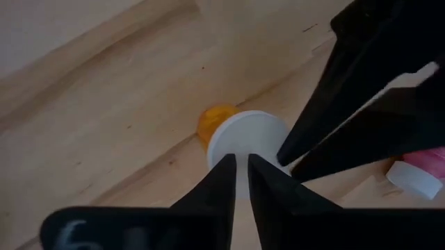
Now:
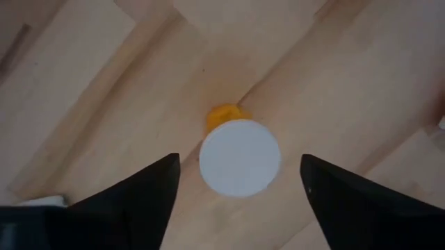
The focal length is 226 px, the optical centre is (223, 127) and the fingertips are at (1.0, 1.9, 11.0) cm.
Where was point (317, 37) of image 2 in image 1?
[313, 68]
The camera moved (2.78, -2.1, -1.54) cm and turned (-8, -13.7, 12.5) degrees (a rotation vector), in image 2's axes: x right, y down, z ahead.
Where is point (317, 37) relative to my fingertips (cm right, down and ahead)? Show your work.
Same point in image 1: (313, 68)
Lens distortion: small
Without the rotation = (313, 68) rotated by (8, 13.7, -12.5) degrees = (368, -7)
Disparity in x = 368 - 317 = 51 px
Pixels from centre = 368 - 223 = 145 px
Depth = (focal length * move right - pixels from centre * move ahead) / disparity = (226 * 2.78 - 145 * (-1.54)) / 51 = (628.28 - (-223.3)) / 51 = 851.58 / 51 = 16.7 cm
Right of the camera = (x - centre x) * depth / focal length = (317 - 223) * 16.7 / 226 = 6.9 cm
Down from the camera = (y - centre y) * depth / focal length = (37 - 127) * 16.7 / 226 = -6.7 cm
Offset = (right, down, depth) - fingertips = (6.9, -6.7, 16.7) - (1.0, 1.9, 11.0) = (5.9, -8.6, 5.7) cm
Between the fingers? no
